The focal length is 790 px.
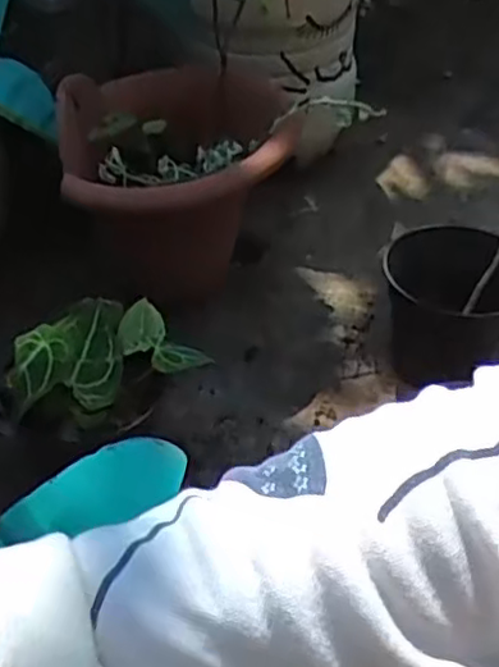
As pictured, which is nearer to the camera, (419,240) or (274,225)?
(419,240)

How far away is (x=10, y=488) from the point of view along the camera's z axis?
69.3 centimetres

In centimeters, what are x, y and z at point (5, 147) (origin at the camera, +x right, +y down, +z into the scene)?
(-27.2, -20.5, 89.7)

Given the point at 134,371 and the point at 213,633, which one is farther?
the point at 134,371

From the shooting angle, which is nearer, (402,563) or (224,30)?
(402,563)

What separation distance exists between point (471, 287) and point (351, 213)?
28.7cm

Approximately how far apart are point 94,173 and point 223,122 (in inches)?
7.29

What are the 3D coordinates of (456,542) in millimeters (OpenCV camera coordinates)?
(59, 60, 224)

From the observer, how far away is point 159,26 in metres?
0.955

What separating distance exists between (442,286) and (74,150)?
38.9 centimetres

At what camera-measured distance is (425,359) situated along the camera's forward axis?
2.746 ft

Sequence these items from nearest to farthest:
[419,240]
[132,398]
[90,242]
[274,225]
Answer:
[132,398] → [419,240] → [90,242] → [274,225]

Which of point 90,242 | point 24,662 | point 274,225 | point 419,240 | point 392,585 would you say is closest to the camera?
point 24,662

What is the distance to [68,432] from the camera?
2.074 feet

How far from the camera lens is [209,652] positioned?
0.691 feet

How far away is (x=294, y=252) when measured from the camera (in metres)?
1.005

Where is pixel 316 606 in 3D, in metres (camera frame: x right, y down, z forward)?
(0.019, 0.077, 0.217)

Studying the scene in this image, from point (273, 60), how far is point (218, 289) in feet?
0.937

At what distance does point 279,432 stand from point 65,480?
0.466 metres

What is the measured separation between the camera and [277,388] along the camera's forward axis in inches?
32.53

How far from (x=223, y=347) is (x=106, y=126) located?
255mm

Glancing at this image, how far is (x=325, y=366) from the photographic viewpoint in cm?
84.5

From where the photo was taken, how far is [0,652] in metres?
0.192
